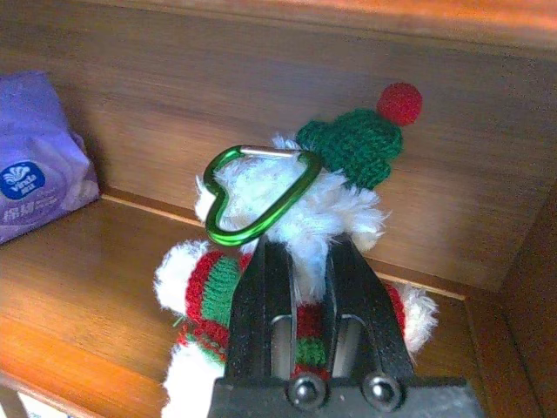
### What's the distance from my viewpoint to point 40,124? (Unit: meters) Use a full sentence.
Point 40,124 appears at a camera distance of 0.269 meters.

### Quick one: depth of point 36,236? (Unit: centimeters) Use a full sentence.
The distance from the camera to point 36,236 is 27.1 centimeters.

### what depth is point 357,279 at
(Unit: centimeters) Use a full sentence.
Measured from the camera, point 357,279 is 7.8 centimeters away.

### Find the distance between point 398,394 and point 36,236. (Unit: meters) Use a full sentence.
As the crow flies, point 398,394 to point 36,236 is 0.301 meters.

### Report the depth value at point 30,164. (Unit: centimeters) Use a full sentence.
The camera sees point 30,164 at a depth of 25.7 centimeters.

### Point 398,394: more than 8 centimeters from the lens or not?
No

